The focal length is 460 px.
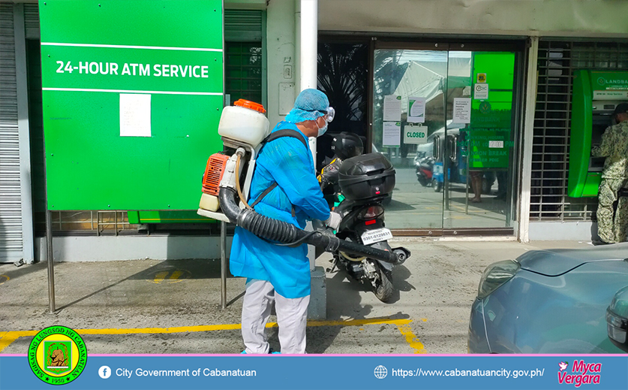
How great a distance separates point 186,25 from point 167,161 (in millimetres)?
1181

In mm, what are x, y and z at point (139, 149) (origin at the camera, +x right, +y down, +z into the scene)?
(-1513, -391, 4012)

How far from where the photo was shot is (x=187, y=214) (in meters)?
5.62

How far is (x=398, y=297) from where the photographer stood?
4617 millimetres

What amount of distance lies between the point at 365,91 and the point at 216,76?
9.72 ft

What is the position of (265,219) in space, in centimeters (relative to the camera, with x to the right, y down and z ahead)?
(-28, 14, 262)

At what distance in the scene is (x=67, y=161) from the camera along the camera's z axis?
3.95 metres

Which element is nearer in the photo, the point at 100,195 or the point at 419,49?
the point at 100,195

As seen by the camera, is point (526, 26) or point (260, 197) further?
point (526, 26)

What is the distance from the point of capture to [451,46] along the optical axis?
6.52 m

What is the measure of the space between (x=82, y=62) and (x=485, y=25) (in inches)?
195

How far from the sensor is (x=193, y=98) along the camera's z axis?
4.02 m

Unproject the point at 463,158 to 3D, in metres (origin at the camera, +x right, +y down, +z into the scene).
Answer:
(2.19, -0.53, 6.79)

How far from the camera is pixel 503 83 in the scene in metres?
6.70

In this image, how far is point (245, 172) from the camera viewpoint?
286 cm

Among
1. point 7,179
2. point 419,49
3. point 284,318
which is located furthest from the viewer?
point 419,49

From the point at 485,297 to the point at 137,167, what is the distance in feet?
9.89

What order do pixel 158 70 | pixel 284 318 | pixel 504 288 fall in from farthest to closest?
pixel 158 70, pixel 284 318, pixel 504 288

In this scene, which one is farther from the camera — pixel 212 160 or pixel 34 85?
pixel 34 85

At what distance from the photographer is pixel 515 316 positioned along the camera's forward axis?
2125mm

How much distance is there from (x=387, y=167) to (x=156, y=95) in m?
2.12

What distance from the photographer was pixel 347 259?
4.46 m

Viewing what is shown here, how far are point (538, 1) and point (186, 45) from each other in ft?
15.8
